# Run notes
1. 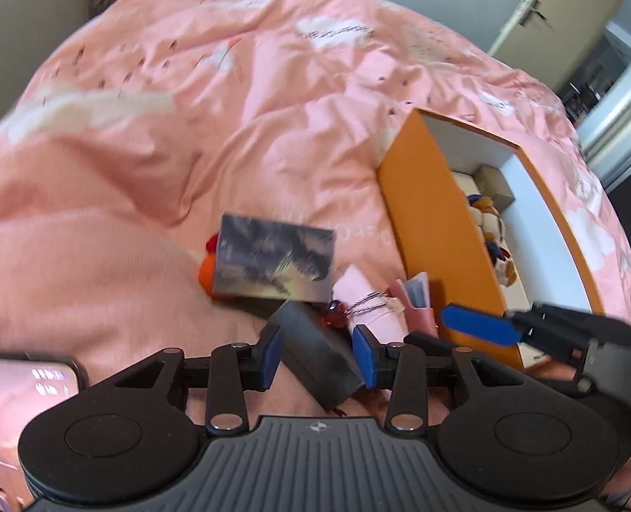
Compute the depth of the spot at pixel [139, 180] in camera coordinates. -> 8.8 inches
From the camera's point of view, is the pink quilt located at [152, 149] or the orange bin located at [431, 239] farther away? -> the orange bin
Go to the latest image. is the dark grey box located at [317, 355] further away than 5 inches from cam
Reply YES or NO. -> YES
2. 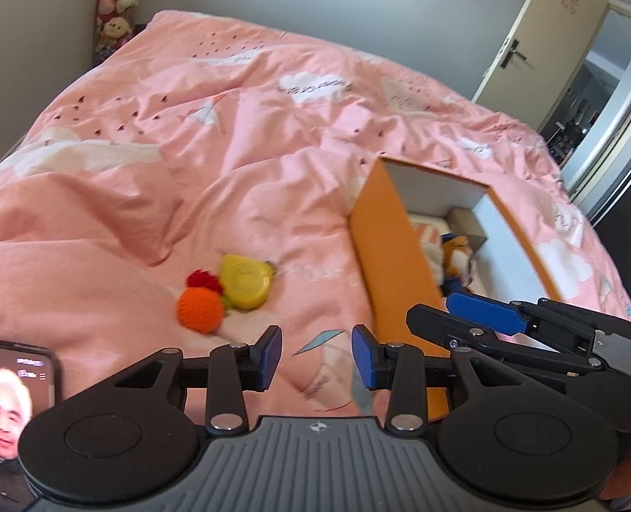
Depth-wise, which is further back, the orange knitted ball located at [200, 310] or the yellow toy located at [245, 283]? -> the yellow toy
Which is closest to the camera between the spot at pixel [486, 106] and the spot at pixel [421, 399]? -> the spot at pixel [421, 399]
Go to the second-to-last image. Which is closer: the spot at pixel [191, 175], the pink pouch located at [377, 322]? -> the pink pouch located at [377, 322]
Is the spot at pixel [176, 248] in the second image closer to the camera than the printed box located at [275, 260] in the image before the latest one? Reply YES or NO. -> NO
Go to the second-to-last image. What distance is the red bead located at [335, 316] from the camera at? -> 8.4 inches
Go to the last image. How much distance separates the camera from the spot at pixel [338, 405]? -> 10.6 inches
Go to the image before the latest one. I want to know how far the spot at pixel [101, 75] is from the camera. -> 11.4 inches
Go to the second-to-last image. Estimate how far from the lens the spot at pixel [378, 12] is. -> 21.7 inches
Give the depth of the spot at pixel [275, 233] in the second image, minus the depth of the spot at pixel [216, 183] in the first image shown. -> 2.3 inches
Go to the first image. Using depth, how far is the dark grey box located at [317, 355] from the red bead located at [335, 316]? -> 1.4 inches
